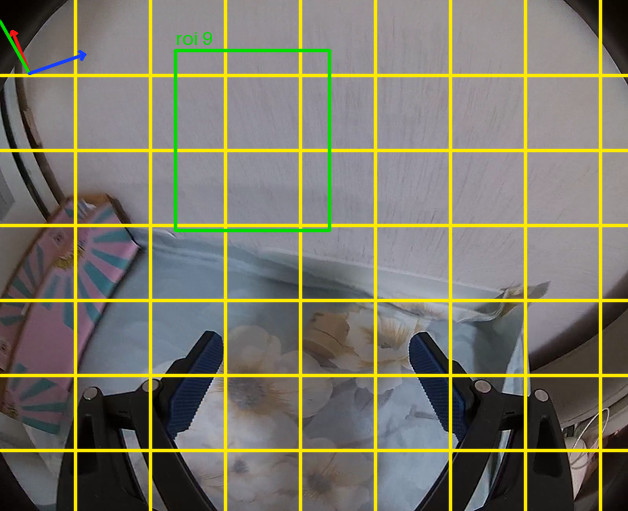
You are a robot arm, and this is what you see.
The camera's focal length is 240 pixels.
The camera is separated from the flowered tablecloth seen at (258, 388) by 19 cm.
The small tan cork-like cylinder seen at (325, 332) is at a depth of 20 cm.
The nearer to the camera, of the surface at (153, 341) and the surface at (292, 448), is the surface at (292, 448).
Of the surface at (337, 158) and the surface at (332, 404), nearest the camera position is the surface at (337, 158).
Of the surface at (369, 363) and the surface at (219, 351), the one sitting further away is the surface at (369, 363).
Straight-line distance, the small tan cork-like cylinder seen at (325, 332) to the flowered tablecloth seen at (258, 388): 8 cm.
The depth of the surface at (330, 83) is 10 cm.
